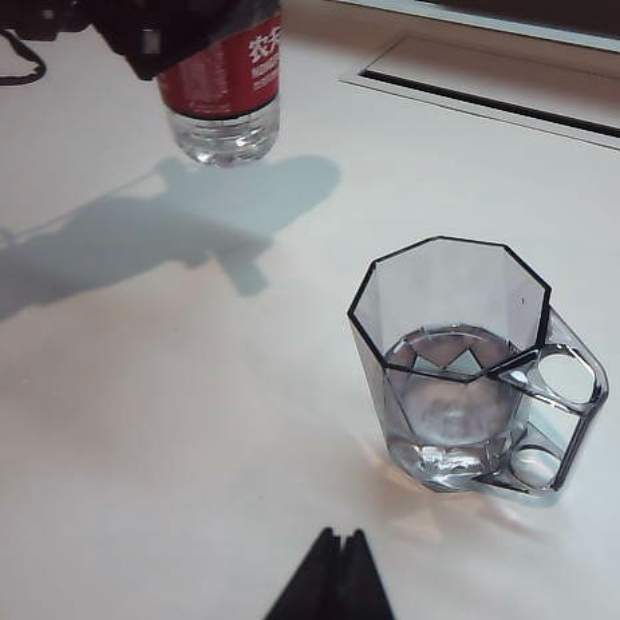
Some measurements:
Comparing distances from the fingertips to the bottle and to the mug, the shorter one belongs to the mug.
